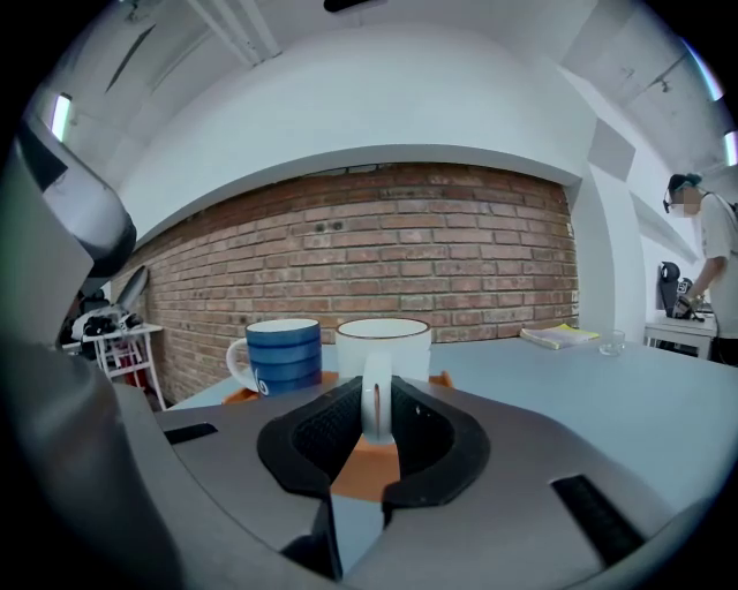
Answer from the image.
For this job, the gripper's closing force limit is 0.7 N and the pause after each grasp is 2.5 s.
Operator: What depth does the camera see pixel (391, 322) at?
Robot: 6.1 inches
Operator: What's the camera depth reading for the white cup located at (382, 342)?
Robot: 4.5 inches
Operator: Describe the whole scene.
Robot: A gripper is around the handle of a white mug with a dark rim, with a blue striped mug just to its left on a pale blue table. Some yellow-edged papers and a small clear glass are further right, and a person in a light shirt stands at the far right. Behind the table is a brick wall with white walls above and beside it.
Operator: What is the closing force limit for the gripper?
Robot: The closing force limit is 0.7 N.
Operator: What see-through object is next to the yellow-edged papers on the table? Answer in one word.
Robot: Glass
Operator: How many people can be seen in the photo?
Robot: One person
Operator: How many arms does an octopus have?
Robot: Eight arms
